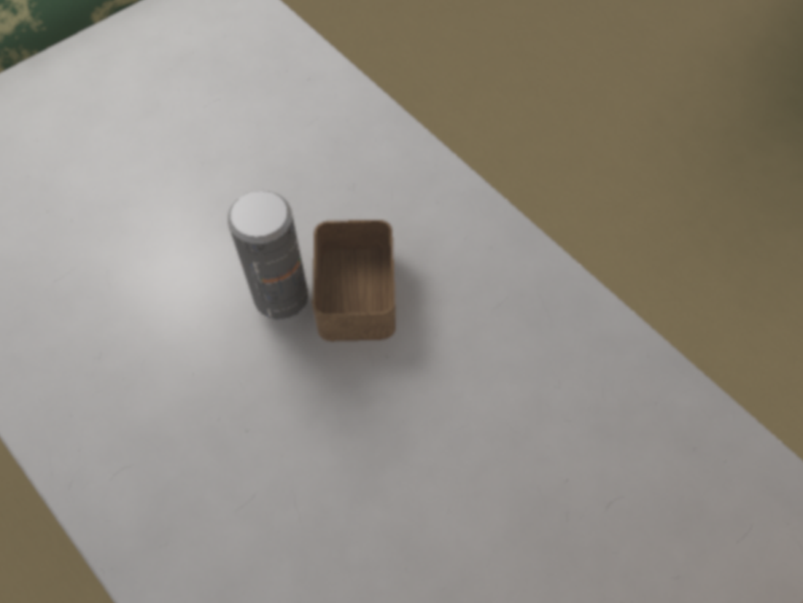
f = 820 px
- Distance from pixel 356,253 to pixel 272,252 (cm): 14.7
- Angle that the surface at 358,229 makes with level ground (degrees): 89
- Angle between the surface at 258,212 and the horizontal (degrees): 0
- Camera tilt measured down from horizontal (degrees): 59
